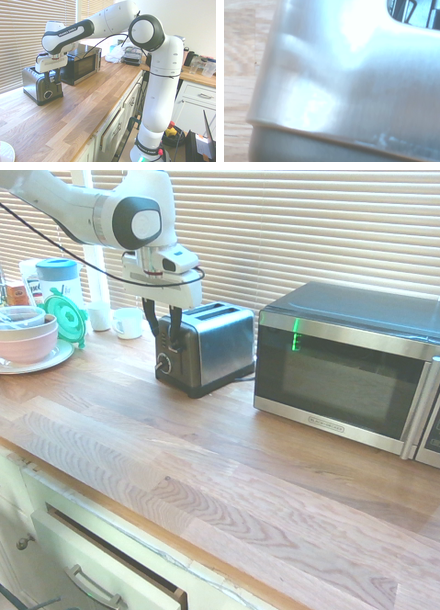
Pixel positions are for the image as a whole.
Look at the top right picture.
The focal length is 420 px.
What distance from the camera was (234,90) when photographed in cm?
29.0

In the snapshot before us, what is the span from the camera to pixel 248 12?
297 mm

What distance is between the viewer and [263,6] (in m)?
0.297

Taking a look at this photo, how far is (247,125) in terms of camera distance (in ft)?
0.942

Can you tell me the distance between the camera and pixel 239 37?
0.295 metres

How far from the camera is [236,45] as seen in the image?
0.967 feet

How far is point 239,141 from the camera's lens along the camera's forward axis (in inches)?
11.23
